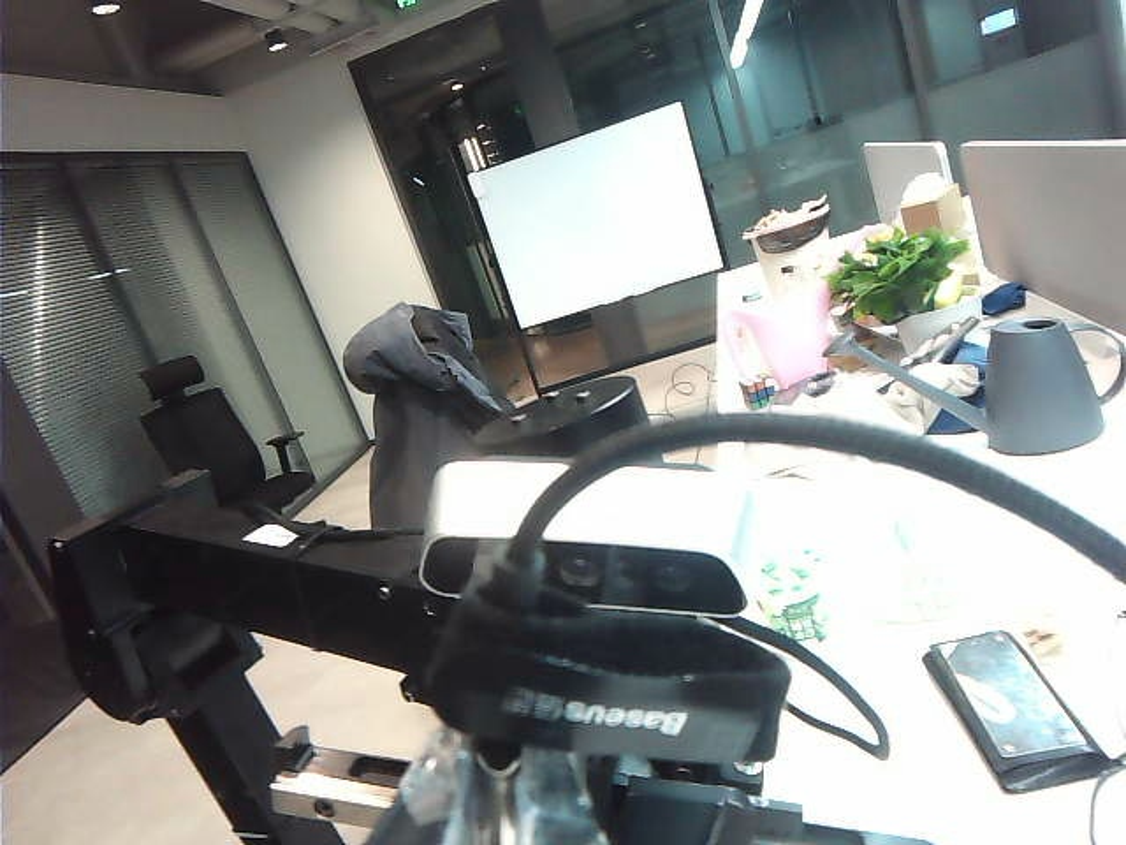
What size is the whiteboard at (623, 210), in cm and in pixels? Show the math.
Physical size: about 117.3 cm
Opposite edges: (496, 253), (700, 185)
Size in the image = sqrt((700 - 496)^2 + (253 - 185)^2) = 215 px
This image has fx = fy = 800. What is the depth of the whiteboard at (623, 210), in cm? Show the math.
Depth = focal length * physical size / size in the image = 800 * 117.3 / 215 = 436.5 cm
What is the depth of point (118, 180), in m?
4.410
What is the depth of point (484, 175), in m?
4.404
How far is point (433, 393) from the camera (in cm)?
163.0
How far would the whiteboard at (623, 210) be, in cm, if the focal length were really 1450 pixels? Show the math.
Depth = focal length * physical size / size in the image = 1450 * 117.3 / 215 = 791.1 cm
